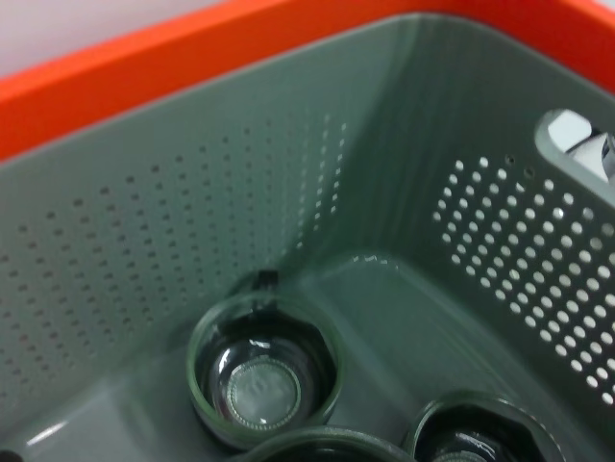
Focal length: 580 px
(1) Length of the straight line joining the surface at column 578, row 427 and the surface at column 124, row 154? Tell me briefly.
Solution: About 26.1 centimetres.
(2) Length of the straight line joining the surface at column 514, row 150 and the surface at column 65, row 420? Tell me briefly.
Solution: About 24.9 centimetres.
(3) Length of the straight line joining the surface at column 45, row 75 and the surface at column 488, row 14? Tell me briefly.
Solution: About 16.5 centimetres.
(4) So how far away from us is the surface at column 488, row 14 in this picture? Tell me briefly.
Solution: 23.2 centimetres, roughly.
(5) From this vantage point, how far off is the surface at column 181, row 138? Answer in a sentence.
Solution: I'd estimate 21.4 centimetres.
(6) Between the surface at column 45, row 75 and the surface at column 124, row 154, what's closest to the camera? Answer in a sentence.
Solution: The surface at column 45, row 75 is closer.
